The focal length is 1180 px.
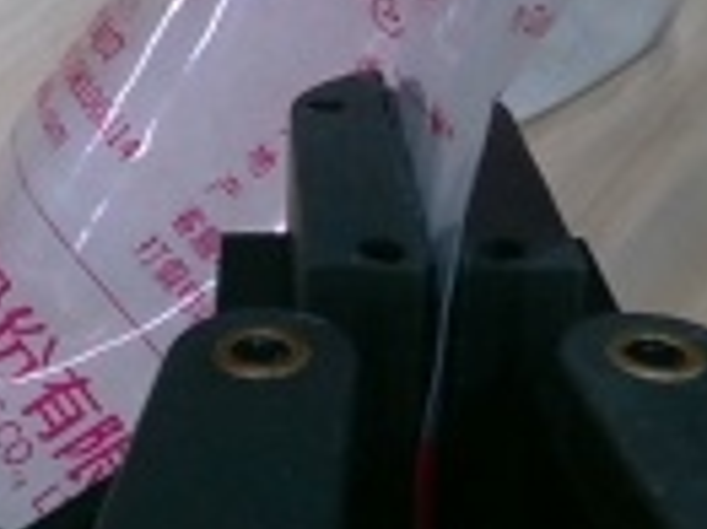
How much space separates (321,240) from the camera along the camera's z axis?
0.280 ft

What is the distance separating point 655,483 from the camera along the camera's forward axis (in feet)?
0.211

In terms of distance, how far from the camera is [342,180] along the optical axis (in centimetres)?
9.3

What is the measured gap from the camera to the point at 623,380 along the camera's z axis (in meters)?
0.073

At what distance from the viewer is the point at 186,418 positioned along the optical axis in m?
0.070

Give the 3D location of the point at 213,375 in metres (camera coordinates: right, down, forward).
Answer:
(-0.009, 0.007, 0.074)

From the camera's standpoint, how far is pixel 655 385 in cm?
7.3

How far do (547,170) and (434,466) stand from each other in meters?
0.164

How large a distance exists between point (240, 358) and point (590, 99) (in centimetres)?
19.1

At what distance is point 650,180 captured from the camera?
0.245 m

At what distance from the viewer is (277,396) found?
0.235ft

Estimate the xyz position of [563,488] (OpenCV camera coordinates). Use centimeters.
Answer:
(1.4, 1.4, 7.8)

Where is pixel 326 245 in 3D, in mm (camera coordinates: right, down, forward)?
(-2, -1, 85)

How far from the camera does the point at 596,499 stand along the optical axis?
0.230 ft
